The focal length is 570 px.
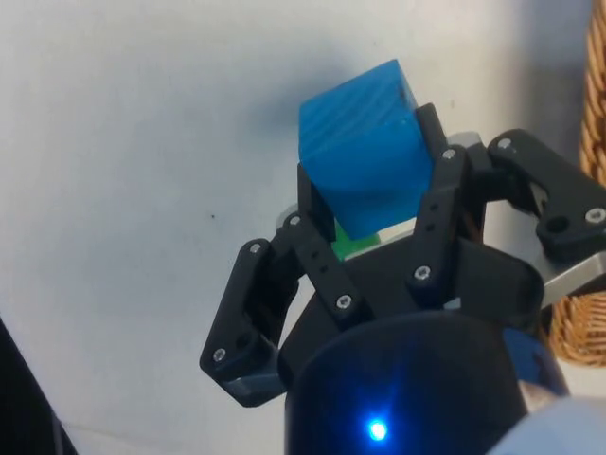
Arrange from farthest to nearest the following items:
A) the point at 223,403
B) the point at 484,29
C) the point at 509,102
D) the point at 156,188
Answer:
the point at 223,403 > the point at 156,188 > the point at 509,102 > the point at 484,29

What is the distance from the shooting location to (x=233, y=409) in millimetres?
545

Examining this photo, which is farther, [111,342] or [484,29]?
[111,342]

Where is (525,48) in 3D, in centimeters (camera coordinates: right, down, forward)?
(11.6, -10.0, 30.6)

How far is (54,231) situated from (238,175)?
0.457 feet

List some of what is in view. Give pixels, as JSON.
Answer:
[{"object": "blue cube", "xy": [364, 147]}]

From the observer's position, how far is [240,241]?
1.322ft

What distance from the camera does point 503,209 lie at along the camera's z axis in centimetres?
37.8

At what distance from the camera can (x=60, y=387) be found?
0.525 meters

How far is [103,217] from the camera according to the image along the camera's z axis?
0.391 meters

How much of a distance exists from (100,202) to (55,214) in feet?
0.113

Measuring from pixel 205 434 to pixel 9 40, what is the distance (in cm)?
40.6

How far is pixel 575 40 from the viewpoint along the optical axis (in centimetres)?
30.2

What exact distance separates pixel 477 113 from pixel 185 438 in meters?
0.428

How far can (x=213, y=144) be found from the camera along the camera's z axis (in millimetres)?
350

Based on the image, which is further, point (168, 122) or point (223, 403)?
point (223, 403)

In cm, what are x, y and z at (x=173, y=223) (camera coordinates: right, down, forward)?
(-8.9, -1.0, 39.3)

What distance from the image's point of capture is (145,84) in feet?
1.065
